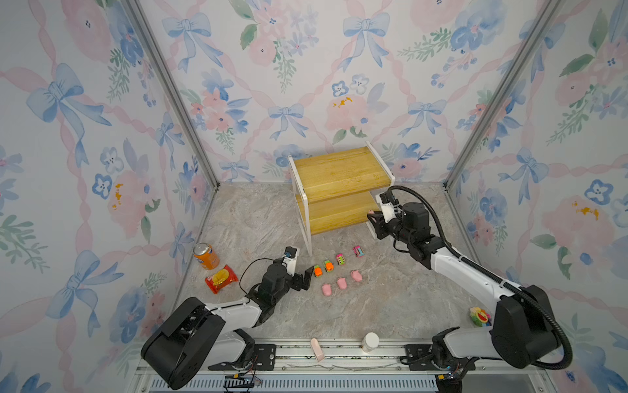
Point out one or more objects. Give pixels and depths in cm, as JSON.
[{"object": "white bottle cap", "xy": [371, 341], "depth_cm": 71.6}]
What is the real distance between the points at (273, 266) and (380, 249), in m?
0.481
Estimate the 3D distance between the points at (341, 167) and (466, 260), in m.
0.447
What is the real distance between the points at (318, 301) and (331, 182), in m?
0.424
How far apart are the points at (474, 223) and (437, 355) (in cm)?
63.6
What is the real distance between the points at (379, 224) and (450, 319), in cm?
43.0
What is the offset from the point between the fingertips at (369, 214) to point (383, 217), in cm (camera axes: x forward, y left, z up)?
-10.3, -2.1, -0.9
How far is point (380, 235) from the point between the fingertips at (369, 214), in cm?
11.0
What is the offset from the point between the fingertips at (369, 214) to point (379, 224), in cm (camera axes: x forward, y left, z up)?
-10.9, -0.8, -2.9
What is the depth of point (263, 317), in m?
0.654
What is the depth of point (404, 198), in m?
1.170
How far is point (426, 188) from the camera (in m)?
1.208
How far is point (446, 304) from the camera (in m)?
0.860
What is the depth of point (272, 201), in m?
1.158
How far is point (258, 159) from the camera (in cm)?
114.3
